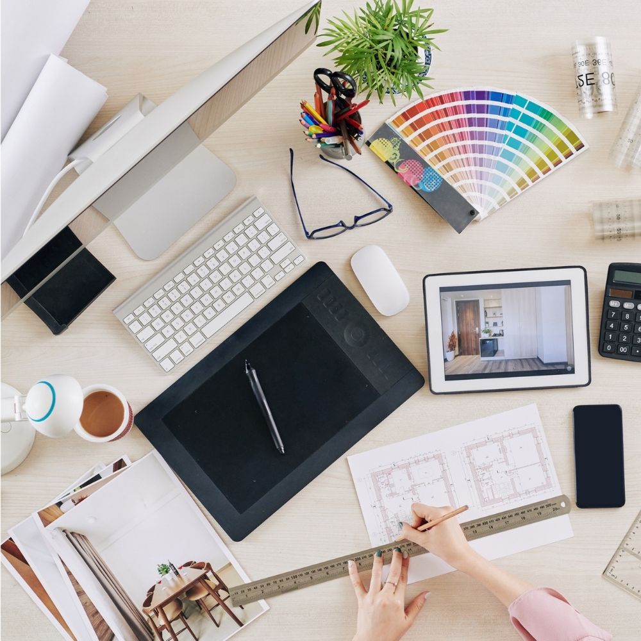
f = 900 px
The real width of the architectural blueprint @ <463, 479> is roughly 1.0 feet.
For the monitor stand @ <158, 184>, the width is 0.6 feet.
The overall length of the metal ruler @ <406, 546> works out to 1.7 feet.
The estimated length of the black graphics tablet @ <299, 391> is 1.2 feet.
